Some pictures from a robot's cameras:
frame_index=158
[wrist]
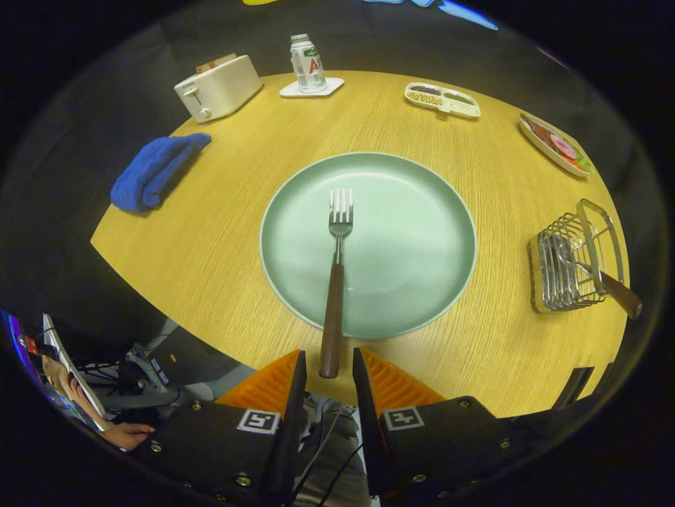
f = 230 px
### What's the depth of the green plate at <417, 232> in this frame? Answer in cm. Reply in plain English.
22.4 centimetres or so.

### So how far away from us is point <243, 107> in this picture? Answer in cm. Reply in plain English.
I'd estimate 41.5 centimetres.

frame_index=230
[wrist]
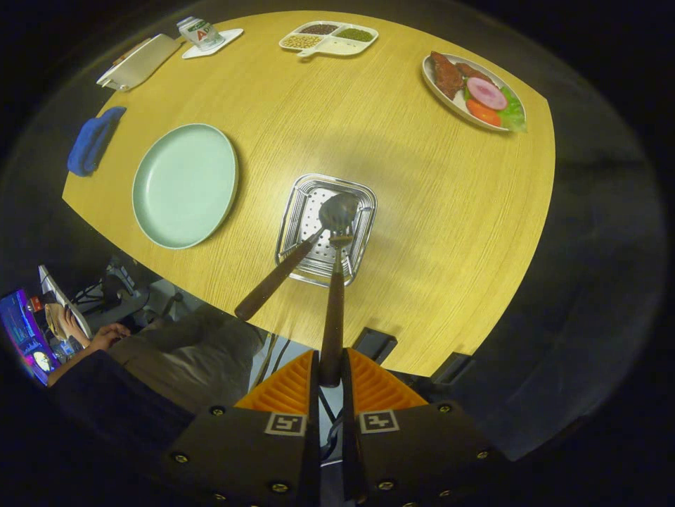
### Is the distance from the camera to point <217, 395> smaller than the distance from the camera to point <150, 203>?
No.

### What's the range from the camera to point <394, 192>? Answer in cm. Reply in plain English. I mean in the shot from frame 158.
Maybe 24.6 centimetres.

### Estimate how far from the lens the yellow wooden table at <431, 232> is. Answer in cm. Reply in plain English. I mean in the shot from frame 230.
29.1 centimetres, roughly.

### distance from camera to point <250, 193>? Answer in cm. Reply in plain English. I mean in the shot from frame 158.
Depth: 27.8 centimetres.

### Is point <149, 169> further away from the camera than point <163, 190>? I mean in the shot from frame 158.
No.

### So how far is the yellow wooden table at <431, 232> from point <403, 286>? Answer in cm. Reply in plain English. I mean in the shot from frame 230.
They're about 9.1 centimetres apart.

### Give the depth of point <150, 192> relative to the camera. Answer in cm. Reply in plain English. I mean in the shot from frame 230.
Close to 27.7 centimetres.

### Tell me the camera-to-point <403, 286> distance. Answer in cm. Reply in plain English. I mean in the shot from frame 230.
Maybe 30.4 centimetres.

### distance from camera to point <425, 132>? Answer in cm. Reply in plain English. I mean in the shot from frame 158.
I'd estimate 29.9 centimetres.

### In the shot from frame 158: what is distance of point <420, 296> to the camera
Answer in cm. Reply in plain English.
Its depth is about 19.3 centimetres.

